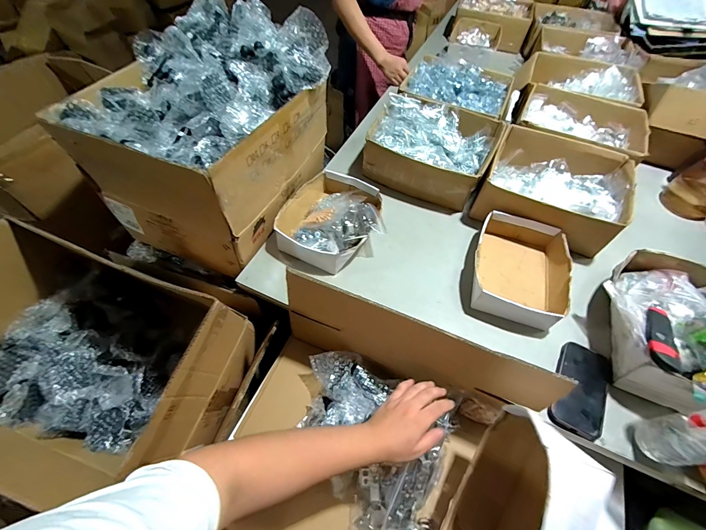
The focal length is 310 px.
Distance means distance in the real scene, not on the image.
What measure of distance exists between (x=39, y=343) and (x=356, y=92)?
1.331m

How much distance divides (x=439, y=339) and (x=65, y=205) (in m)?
1.021

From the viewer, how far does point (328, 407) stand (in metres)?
0.576

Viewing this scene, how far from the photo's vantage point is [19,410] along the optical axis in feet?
2.050

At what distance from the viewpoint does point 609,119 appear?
0.952 metres

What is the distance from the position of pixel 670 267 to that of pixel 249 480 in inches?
34.32

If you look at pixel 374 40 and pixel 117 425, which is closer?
pixel 117 425

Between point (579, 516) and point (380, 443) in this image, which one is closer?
point (579, 516)

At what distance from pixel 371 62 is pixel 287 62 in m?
0.676

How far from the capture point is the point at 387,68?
116.4 centimetres

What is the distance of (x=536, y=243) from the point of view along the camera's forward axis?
0.757 meters

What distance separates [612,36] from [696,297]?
1182 millimetres

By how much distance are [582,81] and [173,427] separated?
155.0 cm

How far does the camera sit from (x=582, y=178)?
82.8 cm

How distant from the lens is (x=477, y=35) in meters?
1.266

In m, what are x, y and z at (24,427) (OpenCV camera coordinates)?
(-0.682, 0.337, 0.654)

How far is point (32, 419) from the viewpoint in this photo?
667 mm

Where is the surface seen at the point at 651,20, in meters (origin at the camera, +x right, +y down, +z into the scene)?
(1.078, -0.880, 1.136)

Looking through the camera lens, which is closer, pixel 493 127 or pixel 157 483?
pixel 157 483

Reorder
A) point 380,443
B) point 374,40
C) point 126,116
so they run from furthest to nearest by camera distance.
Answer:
point 374,40, point 126,116, point 380,443

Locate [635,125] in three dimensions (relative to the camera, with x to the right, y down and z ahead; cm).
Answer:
(83.1, -41.1, 92.6)

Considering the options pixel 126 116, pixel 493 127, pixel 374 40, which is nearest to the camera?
pixel 126 116

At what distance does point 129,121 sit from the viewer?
64.5 centimetres
